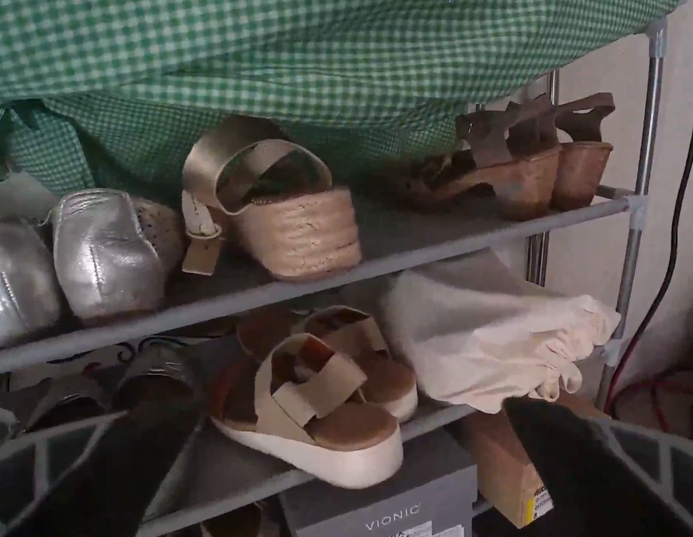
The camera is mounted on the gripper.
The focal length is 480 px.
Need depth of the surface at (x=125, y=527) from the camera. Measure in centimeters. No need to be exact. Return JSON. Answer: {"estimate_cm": 8}
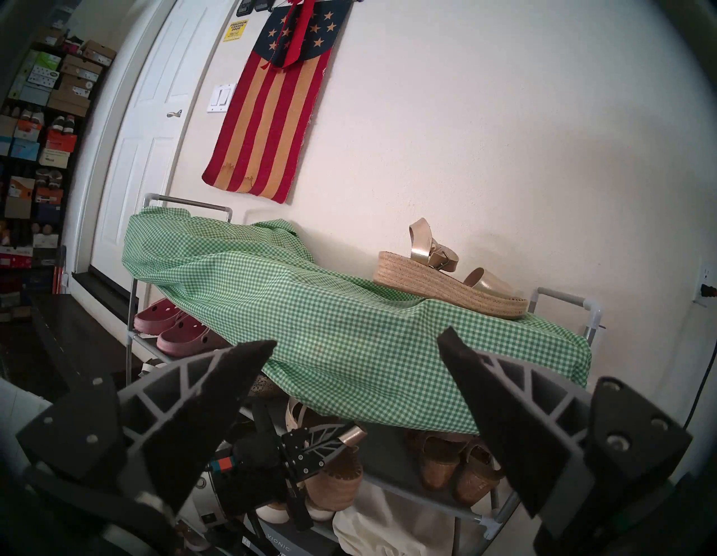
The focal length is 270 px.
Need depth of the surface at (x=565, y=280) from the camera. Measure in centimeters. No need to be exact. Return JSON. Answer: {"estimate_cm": 55}
